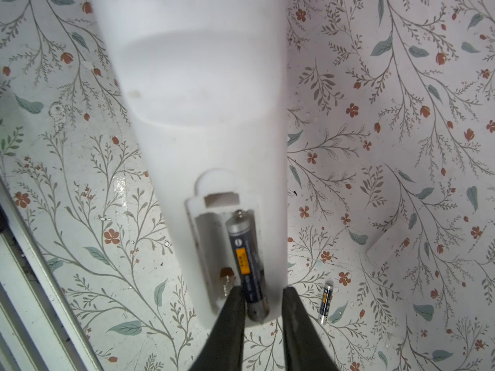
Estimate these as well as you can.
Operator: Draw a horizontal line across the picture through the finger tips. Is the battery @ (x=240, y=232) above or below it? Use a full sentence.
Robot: In the picture, the battery @ (x=240, y=232) is above the finger tips.
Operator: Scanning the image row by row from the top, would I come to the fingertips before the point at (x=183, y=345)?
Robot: Yes.
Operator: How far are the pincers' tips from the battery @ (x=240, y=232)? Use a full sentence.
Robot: The straight-line distance between the gripper tips and the battery @ (x=240, y=232) is 37 millimetres.
